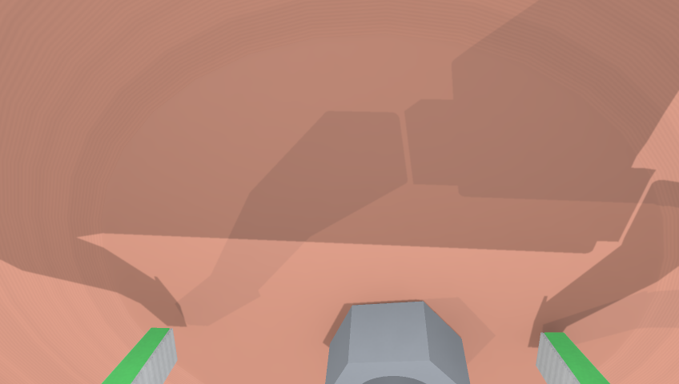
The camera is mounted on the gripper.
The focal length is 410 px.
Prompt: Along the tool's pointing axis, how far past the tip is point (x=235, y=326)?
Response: Approximately 0.4 inches

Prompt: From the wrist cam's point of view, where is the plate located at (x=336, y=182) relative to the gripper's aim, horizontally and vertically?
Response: Left 0.2 inches / up 1.9 inches

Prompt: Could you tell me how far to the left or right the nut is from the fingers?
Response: Right 0.4 inches

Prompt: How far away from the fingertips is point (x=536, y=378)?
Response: Approximately 2.2 inches

